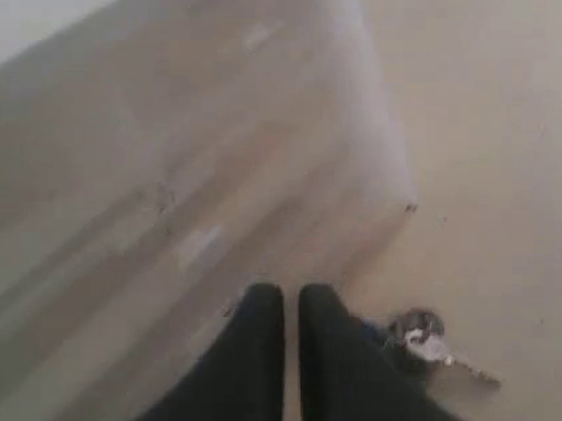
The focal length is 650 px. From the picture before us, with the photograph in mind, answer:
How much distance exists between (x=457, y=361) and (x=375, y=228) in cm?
12.3

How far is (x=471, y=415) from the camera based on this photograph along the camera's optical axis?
0.332m

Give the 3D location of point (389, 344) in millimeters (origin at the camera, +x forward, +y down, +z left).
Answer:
(379, 77, -62)

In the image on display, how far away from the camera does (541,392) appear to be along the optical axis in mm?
329

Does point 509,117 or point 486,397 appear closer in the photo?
point 486,397

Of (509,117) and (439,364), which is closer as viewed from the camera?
(439,364)

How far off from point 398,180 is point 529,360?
17.8 cm

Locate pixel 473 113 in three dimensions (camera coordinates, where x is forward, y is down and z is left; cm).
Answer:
(51.6, -7.7, -15.2)

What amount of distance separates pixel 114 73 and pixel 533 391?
252mm

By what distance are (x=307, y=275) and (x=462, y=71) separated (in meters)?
0.252

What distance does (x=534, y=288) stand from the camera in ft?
1.237

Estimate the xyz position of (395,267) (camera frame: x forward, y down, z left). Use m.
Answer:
(0.422, 0.036, -0.074)

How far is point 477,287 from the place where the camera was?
39.1 cm

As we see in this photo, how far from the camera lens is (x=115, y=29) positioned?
0.883 ft

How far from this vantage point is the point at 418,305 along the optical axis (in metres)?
0.393

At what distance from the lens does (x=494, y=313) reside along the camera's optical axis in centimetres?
37.3

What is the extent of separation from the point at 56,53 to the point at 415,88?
37.8 cm

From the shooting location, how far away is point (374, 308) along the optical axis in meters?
0.402

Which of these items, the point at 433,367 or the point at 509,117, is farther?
the point at 509,117

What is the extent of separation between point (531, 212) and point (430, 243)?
67mm

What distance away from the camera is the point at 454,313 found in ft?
1.251
